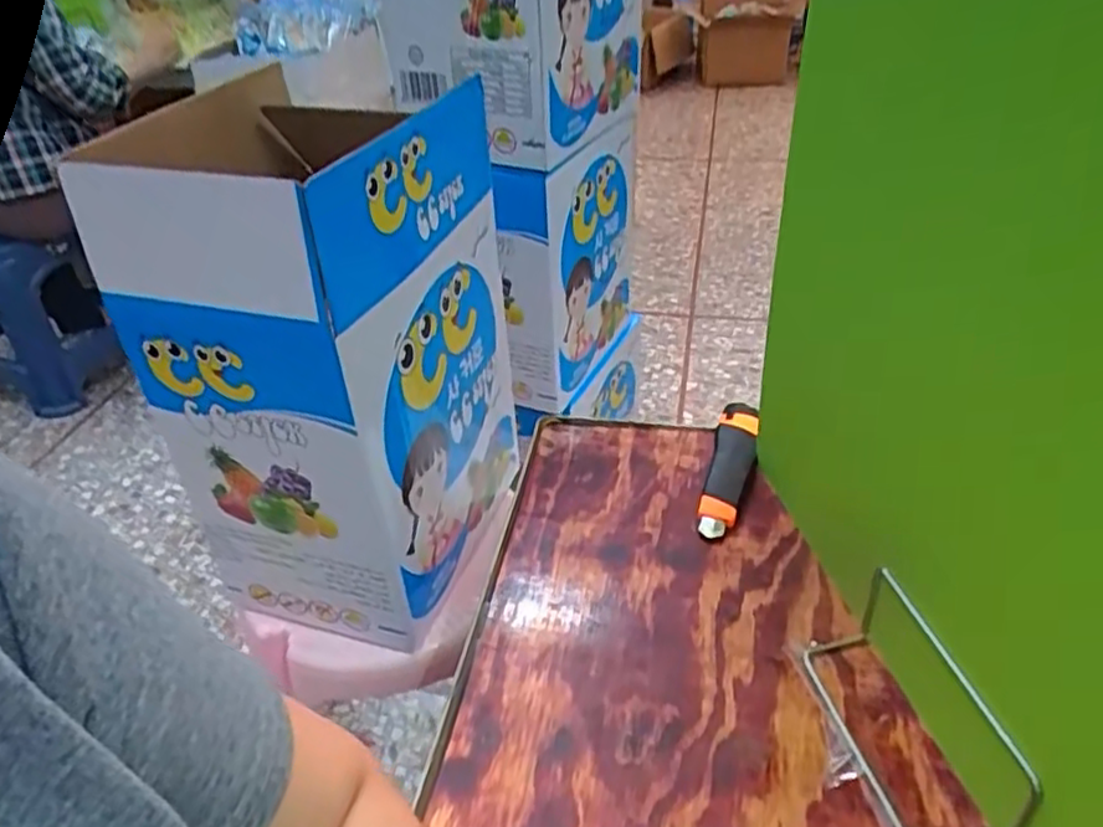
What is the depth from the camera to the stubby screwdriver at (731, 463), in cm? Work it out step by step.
Opposite edges: (745, 403), (712, 540)
Real size across the view ≈ 11.8 cm
Size in the image = √((745 - 712)² + (540 - 403)²) = 141 px
Focal length ≈ 800 px
Distance from the camera = focal length × real size / size in the image = 800 × 11.8 / 141 = 67.0 cm
